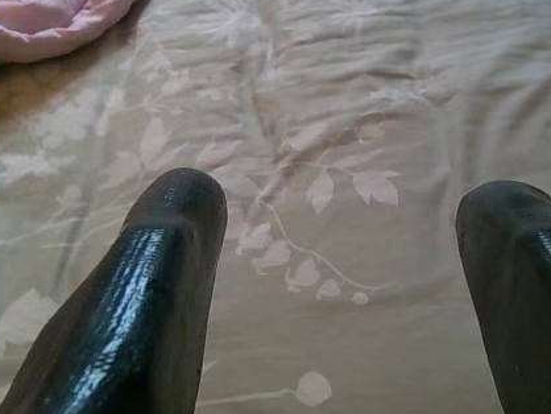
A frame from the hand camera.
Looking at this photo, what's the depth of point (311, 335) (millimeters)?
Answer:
340
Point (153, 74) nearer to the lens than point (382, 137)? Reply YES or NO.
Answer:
NO
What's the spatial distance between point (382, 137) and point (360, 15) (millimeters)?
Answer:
152
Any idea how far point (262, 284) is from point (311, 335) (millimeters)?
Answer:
49
